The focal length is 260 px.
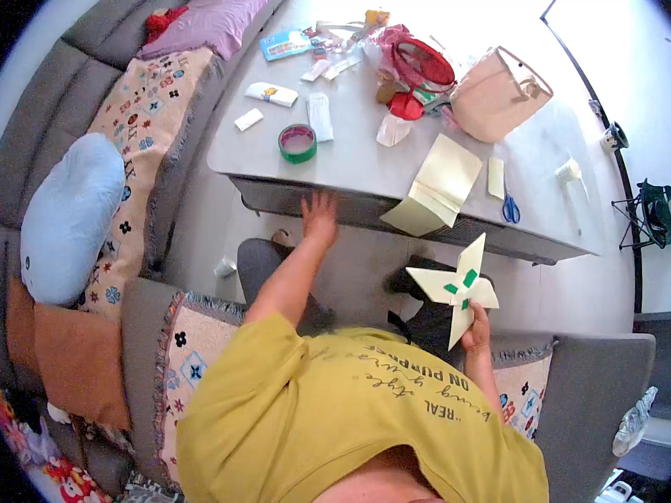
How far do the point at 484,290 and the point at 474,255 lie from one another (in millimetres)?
82

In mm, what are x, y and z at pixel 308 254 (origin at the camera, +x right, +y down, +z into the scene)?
(-51, 5, 490)

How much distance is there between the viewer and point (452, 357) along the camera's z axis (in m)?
0.496

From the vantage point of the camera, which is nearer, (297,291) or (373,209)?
(297,291)

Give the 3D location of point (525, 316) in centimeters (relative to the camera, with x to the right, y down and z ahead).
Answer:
(107.0, 37.2, 113.7)

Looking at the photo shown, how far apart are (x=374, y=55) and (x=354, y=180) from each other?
14.80 inches

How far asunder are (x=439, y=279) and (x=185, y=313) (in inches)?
24.89

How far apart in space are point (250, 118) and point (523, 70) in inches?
28.56

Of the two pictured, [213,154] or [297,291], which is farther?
[213,154]

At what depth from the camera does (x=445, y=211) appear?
1.808ft

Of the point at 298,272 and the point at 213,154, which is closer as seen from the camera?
the point at 298,272

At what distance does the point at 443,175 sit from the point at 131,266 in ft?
3.348

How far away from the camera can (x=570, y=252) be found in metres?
0.797

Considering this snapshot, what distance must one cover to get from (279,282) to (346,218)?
27.2cm

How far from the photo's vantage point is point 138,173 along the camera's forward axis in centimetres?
67.1

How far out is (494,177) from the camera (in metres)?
0.585

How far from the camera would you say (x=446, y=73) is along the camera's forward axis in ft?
1.354

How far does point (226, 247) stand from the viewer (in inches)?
43.56

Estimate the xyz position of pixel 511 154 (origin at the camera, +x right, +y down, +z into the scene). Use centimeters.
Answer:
(53.3, -29.9, 61.1)

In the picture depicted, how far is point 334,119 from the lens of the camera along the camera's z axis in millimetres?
595

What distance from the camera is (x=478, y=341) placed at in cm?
46.8
